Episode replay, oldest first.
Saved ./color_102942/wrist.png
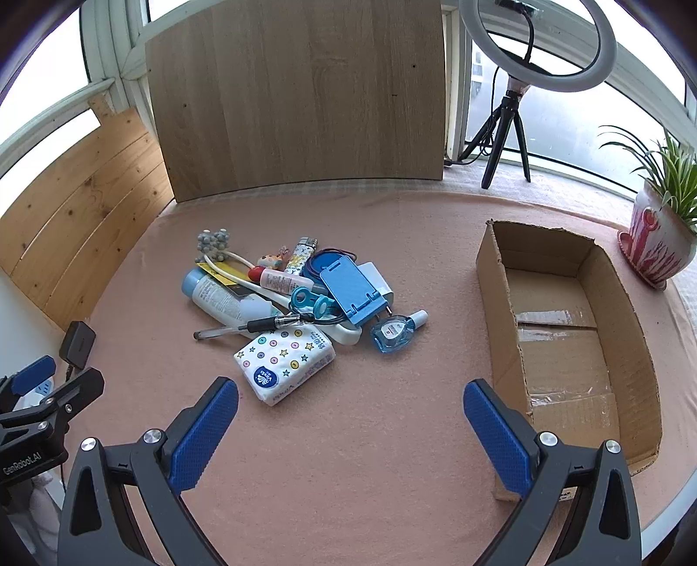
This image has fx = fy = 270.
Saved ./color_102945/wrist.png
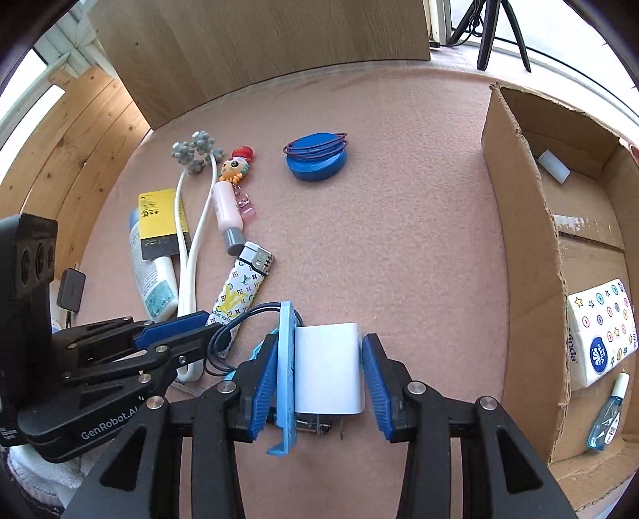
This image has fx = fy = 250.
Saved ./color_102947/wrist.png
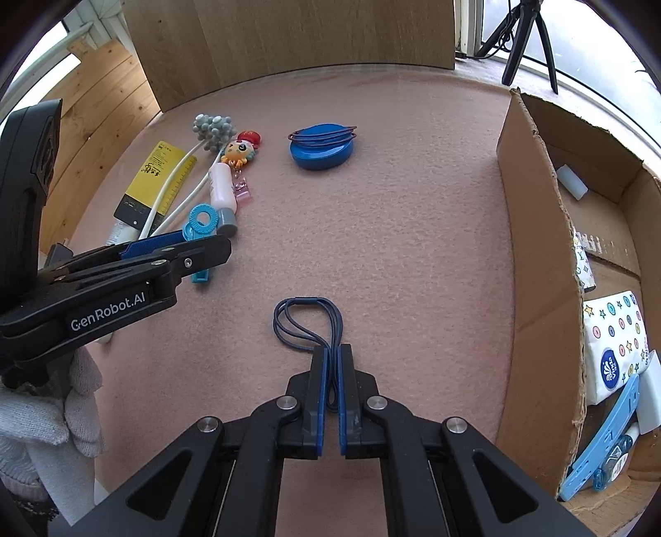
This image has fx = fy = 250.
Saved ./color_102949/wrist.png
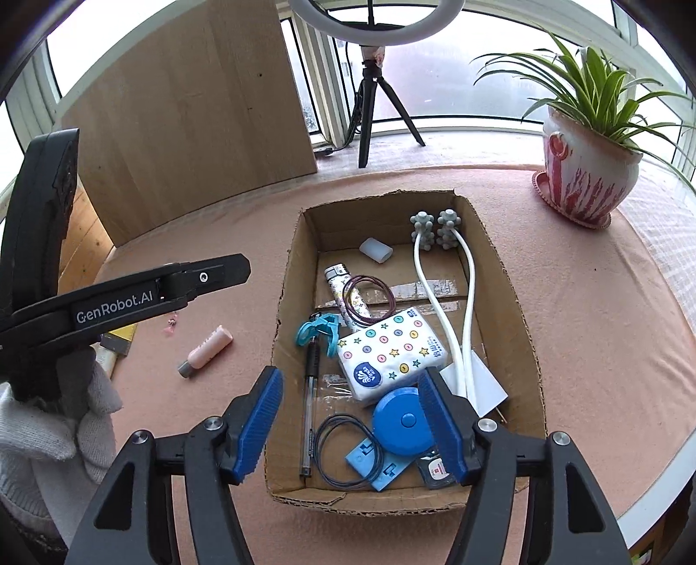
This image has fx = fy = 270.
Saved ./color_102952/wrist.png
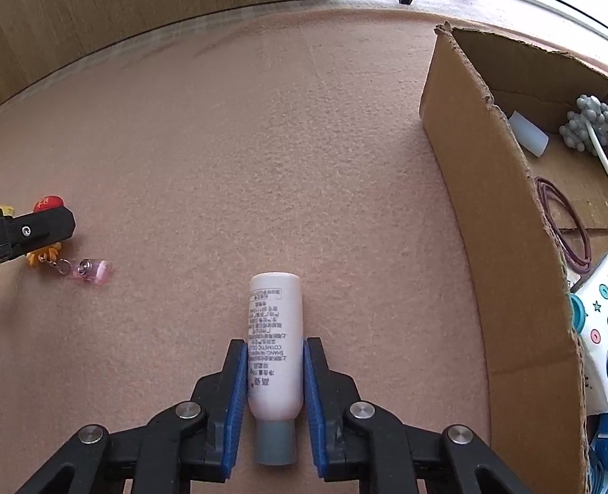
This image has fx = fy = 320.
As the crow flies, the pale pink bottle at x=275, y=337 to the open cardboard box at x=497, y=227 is 91 mm.
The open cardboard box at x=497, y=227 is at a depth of 105 mm.
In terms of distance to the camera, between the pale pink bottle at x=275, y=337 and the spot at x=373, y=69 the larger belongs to the spot at x=373, y=69.
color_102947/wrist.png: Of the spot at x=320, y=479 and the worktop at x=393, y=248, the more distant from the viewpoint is the worktop at x=393, y=248.
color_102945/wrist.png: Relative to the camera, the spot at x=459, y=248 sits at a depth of 138 mm.
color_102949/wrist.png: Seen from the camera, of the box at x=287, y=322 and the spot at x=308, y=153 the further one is the spot at x=308, y=153.
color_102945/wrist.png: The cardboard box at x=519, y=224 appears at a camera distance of 101 mm.
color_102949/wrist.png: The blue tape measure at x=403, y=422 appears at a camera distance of 164 mm.
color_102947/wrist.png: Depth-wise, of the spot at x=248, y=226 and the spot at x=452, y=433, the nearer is the spot at x=452, y=433.
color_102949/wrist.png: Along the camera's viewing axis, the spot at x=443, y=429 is 78 mm out.
